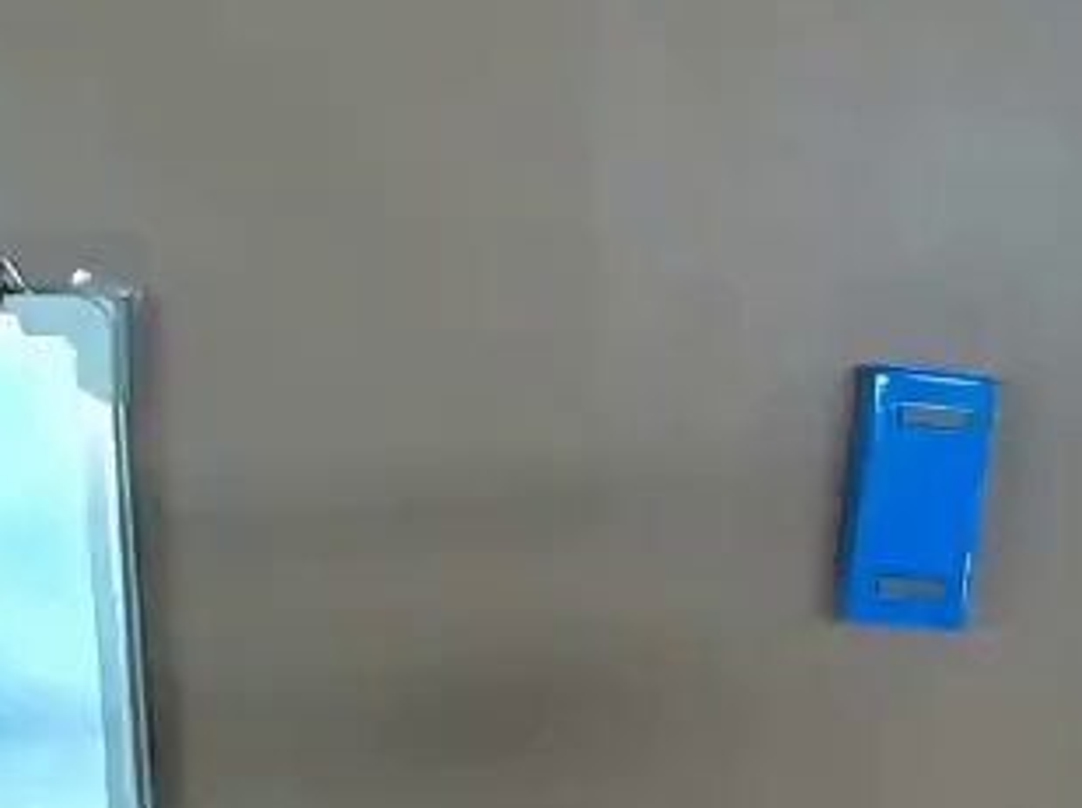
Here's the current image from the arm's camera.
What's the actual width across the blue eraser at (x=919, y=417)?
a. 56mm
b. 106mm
a.
